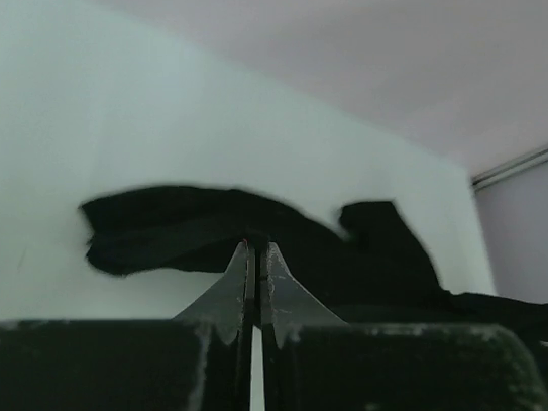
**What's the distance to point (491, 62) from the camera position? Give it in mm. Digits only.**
674

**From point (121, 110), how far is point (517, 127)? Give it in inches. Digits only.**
30.9

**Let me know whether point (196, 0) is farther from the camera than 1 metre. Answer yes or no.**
no

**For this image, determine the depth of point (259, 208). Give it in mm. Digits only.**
561

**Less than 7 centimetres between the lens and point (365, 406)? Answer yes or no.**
yes

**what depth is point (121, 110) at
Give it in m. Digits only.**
0.507

